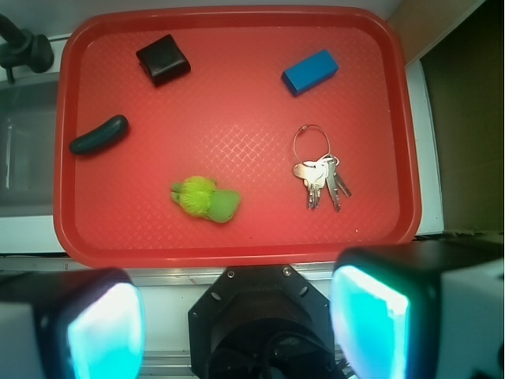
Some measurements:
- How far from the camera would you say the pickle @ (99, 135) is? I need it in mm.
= 276
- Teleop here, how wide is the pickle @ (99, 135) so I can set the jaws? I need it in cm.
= 2.2
